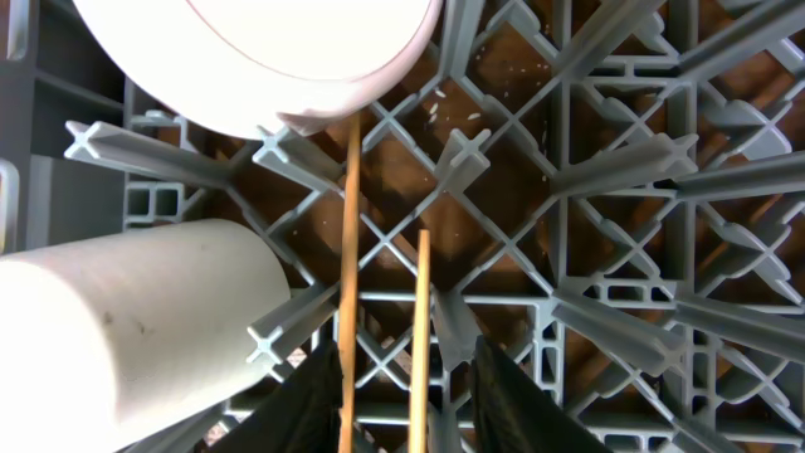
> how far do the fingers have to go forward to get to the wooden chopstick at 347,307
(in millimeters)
Approximately 74 millimeters.
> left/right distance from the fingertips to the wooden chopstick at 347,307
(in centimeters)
Probably 2.2 centimeters left.
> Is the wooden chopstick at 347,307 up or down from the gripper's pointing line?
It's down.
